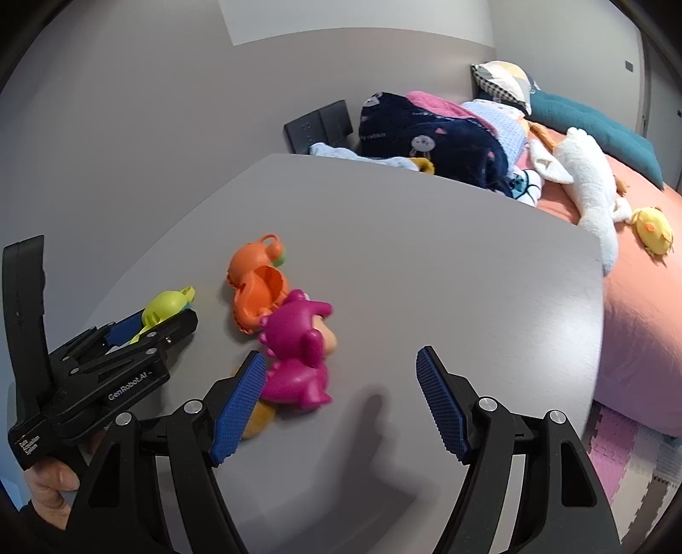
Question: How much distance lies between the magenta toy @ (294, 341) and the dark blanket @ (431, 128), point to point (centimeters)?
Answer: 44.3 cm

Question: Tell me: the dark blanket @ (431, 128) or the magenta toy @ (294, 341), which is nearer the camera?
Answer: the magenta toy

Question: Depth estimate for the spot at pixel (191, 96), please. I need it in centimeters.
Answer: 25.1 cm

Question: How far does the spot at pixel (378, 202) lie from the point of view of this shot (centimeters)?
Answer: 24.8 cm

